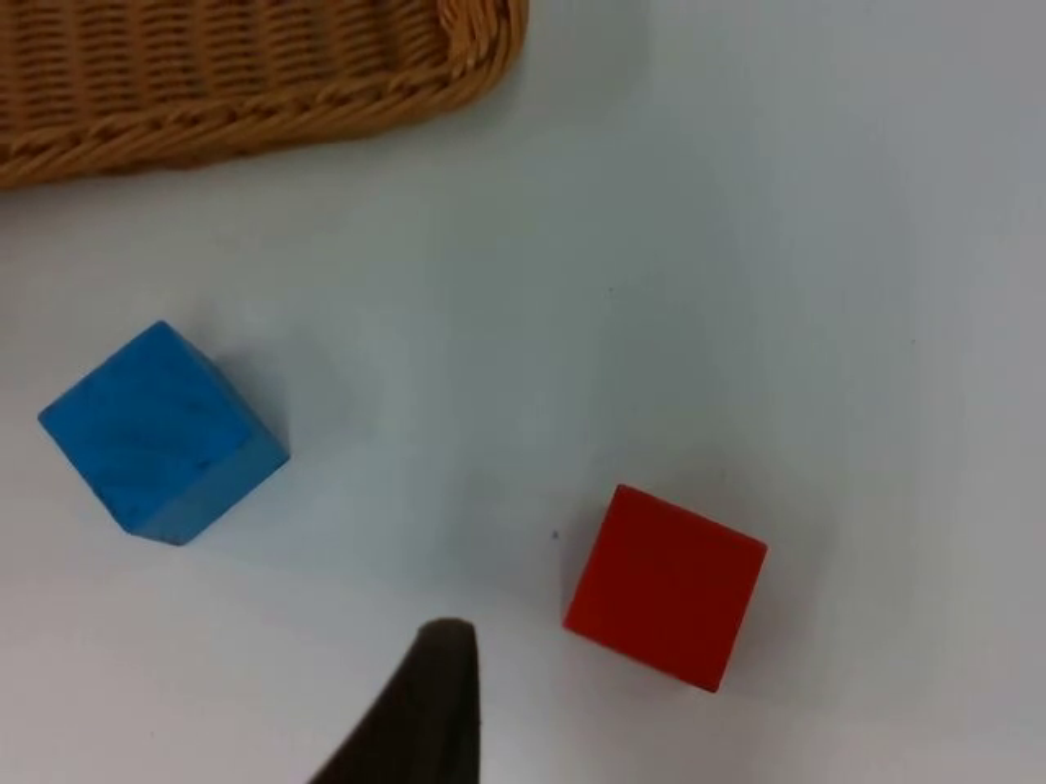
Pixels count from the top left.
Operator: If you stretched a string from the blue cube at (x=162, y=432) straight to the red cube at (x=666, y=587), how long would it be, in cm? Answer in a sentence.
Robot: Measured in 3D, the distance from the blue cube at (x=162, y=432) to the red cube at (x=666, y=587) is 16.1 cm.
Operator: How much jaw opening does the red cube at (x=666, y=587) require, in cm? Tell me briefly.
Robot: The red cube at (x=666, y=587) has a width of 4.7 cm.
